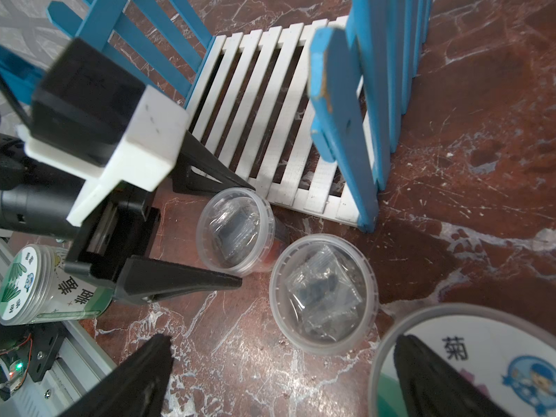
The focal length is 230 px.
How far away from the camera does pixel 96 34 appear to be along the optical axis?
0.240 metres

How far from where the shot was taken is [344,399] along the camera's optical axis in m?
0.177

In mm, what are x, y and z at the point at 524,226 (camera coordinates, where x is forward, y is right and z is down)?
(161, 173, 12)

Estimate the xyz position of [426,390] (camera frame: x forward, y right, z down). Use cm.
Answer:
(7.6, 4.9, 5.6)

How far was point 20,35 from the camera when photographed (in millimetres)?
523

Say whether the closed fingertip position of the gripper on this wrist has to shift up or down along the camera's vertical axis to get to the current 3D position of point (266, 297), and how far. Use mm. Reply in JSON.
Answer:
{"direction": "down", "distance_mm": 30}

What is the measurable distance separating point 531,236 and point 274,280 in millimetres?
179

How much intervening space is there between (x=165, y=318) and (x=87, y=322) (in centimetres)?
15.1

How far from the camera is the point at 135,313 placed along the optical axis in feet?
0.975

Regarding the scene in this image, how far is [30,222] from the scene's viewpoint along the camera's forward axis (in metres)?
0.149

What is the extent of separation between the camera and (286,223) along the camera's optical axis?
9.51 inches

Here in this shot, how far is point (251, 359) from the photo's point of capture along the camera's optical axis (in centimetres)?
21.8

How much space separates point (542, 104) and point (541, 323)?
0.150 metres

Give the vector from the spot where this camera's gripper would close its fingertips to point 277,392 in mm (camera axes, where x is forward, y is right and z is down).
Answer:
(105, -3, 95)

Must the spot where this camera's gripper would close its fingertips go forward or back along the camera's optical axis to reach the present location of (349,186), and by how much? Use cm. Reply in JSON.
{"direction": "forward", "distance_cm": 2.3}

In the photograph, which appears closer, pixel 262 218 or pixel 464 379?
pixel 464 379

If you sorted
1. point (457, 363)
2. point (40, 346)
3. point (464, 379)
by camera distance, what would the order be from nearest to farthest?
point (464, 379) < point (457, 363) < point (40, 346)

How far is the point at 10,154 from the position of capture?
0.477ft

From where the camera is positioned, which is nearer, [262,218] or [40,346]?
[262,218]

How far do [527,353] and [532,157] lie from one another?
0.153 meters

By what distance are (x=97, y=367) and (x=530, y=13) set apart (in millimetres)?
569

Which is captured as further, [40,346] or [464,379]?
[40,346]

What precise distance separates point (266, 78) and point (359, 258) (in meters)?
0.248

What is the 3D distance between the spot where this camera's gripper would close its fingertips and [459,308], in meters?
0.077

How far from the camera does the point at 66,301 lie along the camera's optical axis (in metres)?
0.280

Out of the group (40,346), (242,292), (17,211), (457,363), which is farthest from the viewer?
(40,346)

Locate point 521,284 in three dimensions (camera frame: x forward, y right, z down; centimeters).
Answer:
(15.3, 16.3, 4.7)
